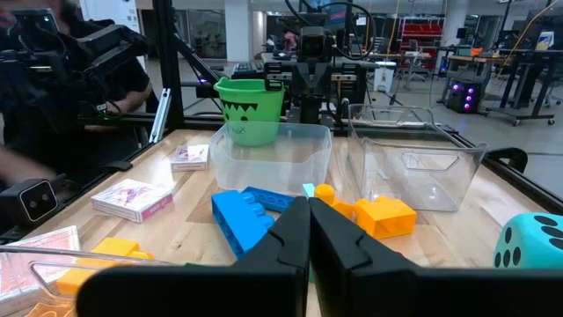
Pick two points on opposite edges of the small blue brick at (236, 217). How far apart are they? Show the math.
Actual size ≈ 5.8 cm
Opposite edges: (222, 229), (256, 203)
Size in the image = sqrt((256 - 222)^2 + (229 - 203)^2) = 43 px
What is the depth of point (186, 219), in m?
0.40
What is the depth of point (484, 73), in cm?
471.4
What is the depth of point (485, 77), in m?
4.67
